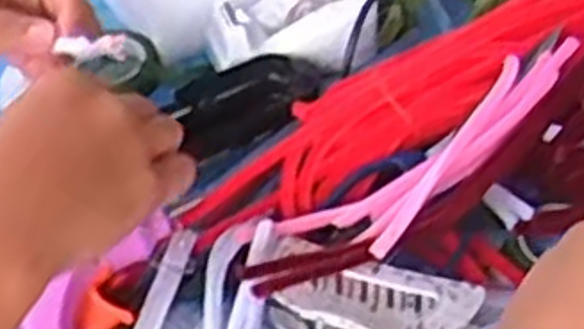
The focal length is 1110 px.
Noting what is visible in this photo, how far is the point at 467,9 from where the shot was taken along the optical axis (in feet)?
2.190

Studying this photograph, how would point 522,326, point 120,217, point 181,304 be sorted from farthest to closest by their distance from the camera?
point 181,304
point 120,217
point 522,326

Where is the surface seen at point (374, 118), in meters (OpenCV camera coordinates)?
(0.043, -0.024, 0.578)

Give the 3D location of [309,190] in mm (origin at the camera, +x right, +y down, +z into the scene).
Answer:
(9, 13, 573)

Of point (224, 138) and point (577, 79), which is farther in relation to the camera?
point (224, 138)

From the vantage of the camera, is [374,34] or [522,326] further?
[374,34]

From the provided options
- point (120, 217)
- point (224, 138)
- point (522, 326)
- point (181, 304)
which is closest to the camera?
point (522, 326)

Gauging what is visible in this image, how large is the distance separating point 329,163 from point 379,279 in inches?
3.37

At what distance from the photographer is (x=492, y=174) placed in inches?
21.70

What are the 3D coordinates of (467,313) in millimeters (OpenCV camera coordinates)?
(79, 68, 499)

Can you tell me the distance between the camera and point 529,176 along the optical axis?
1.853 ft

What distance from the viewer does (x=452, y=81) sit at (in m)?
0.578

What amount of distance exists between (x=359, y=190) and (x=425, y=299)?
0.084 m

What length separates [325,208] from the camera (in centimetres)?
55.6

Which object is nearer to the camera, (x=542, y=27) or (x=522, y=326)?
(x=522, y=326)

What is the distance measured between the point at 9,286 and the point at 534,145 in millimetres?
269

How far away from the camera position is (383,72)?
583 millimetres

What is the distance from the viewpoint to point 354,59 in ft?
2.181

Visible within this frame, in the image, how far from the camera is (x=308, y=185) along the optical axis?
0.574 metres

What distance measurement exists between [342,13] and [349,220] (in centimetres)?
16.4

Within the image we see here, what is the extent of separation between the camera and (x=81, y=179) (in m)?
0.457

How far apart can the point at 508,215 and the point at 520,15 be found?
0.357ft

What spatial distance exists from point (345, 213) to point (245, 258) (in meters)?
0.054
